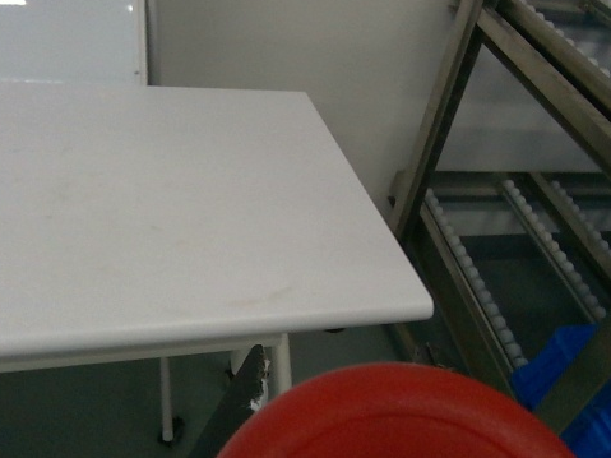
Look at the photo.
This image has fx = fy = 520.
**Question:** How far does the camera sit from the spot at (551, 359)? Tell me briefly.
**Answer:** Seen from the camera, the spot at (551, 359) lies at a depth of 92.0 centimeters.

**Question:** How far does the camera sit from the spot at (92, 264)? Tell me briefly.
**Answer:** Seen from the camera, the spot at (92, 264) lies at a depth of 47.0 centimeters.

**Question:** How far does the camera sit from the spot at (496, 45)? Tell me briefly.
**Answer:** Seen from the camera, the spot at (496, 45) lies at a depth of 98.1 centimeters.

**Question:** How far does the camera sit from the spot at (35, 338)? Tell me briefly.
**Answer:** Seen from the camera, the spot at (35, 338) lies at a depth of 39.9 centimeters.

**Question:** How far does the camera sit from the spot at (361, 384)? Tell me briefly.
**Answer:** Seen from the camera, the spot at (361, 384) lies at a depth of 7.0 centimeters.

